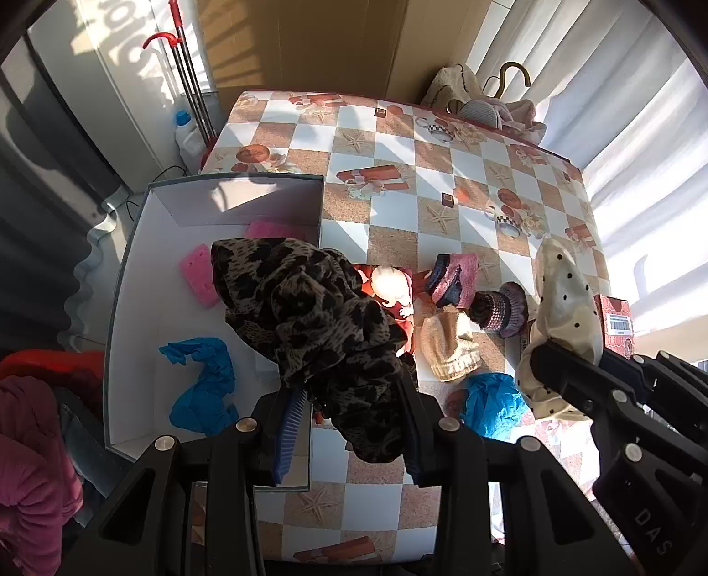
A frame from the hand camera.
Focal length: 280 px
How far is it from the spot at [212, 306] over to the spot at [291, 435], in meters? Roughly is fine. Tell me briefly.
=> Around 0.26m, point to point.
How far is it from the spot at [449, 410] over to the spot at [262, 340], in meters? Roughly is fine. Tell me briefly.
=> Around 0.29m, point to point.
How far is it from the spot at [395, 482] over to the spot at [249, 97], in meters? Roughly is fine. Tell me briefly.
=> Around 0.65m, point to point.
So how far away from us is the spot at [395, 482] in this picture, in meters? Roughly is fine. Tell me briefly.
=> 0.26m or so.
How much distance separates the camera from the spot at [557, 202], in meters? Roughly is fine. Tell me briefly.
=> Looks like 0.44m.
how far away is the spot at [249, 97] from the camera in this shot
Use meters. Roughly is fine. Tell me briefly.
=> It's about 0.41m away.
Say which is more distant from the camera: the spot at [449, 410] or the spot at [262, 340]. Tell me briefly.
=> That would be the spot at [449, 410].
